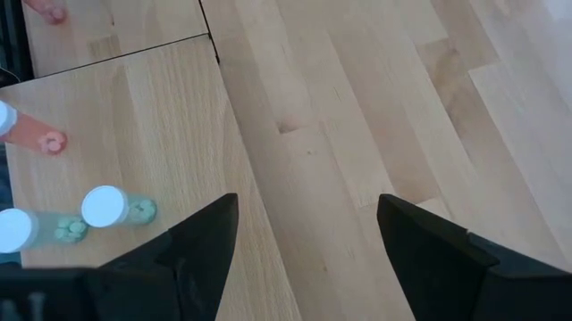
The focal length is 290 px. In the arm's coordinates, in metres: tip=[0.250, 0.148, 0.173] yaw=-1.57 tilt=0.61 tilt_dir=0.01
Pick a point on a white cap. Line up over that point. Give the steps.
White cap: pixel (104, 204)
Going straight down, the gripper lands at: (299, 226)
Error right in the image ≈ -0.128 m
Error up in the image ≈ 0.009 m
Image right, in the arm's axes = (cos(yaw), sin(yaw)) = (cos(-1.57), sin(-1.57)) = (0.001, -1.000)
Image up, in the arm's axes = (-sin(yaw), cos(yaw)) = (1.000, 0.001)
Move = error right × image right + error up × image up = -0.128 × (0.001, -1.000) + 0.009 × (1.000, 0.001) = (0.009, 0.128) m
New position = tip + move = (0.250, 0.148) + (0.009, 0.128) = (0.259, 0.276) m
Distance to move = √(0.009² + 0.128²) = 0.128 m
Lined up before the move (within 0.02 m)? 0.128 ≥ 0.02, so no
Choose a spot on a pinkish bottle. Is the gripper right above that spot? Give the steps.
Pinkish bottle: pixel (24, 132)
Going straight down, the gripper lands at: (299, 226)
Error right in the image ≈ -0.205 m
Error up in the image ≈ 0.063 m
Image right, in the arm's axes = (cos(yaw), sin(yaw)) = (cos(-1.57), sin(-1.57)) = (0.001, -1.000)
Image up, in the arm's axes = (-sin(yaw), cos(yaw)) = (1.000, 0.001)
Move = error right × image right + error up × image up = -0.205 × (0.001, -1.000) + 0.063 × (1.000, 0.001) = (0.063, 0.205) m
New position = tip + move = (0.250, 0.148) + (0.063, 0.205) = (0.313, 0.353) m
Distance to move = √(0.063² + 0.205²) = 0.214 m
Lined up (within 0.02 m)? 0.214 ≥ 0.02, so no
